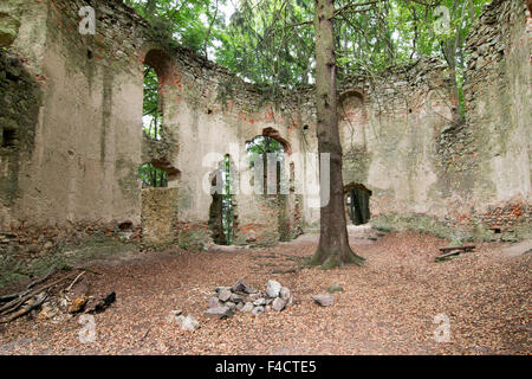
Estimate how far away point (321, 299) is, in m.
3.770
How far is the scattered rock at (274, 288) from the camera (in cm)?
398.4
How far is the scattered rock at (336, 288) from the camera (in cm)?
432.8
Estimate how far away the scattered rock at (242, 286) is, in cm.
409.0
